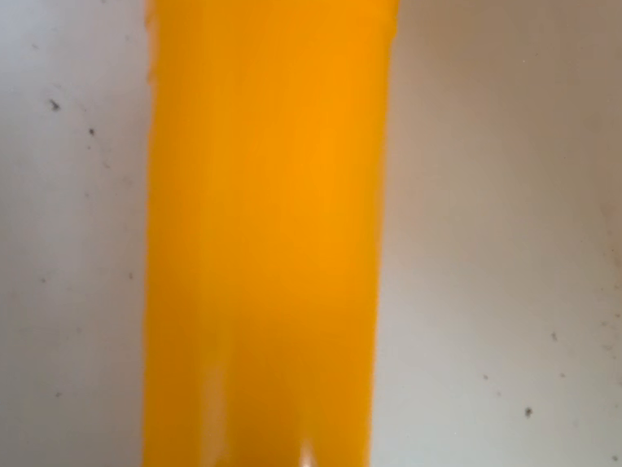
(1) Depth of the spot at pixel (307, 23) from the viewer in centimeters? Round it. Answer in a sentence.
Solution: Relative to the camera, the spot at pixel (307, 23) sits at a depth of 7 cm.
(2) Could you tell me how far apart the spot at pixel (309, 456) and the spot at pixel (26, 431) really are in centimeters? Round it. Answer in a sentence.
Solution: The 3D distance between the spot at pixel (309, 456) and the spot at pixel (26, 431) comes to 7 cm.
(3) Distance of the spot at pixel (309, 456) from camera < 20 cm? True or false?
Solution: true
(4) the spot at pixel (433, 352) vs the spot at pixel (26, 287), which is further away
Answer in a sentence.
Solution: Of the spot at pixel (433, 352) and the spot at pixel (26, 287), the one with the larger depth is the spot at pixel (433, 352).
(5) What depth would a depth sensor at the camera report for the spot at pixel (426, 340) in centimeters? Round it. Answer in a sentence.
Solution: The spot at pixel (426, 340) sits 13 cm from the camera.
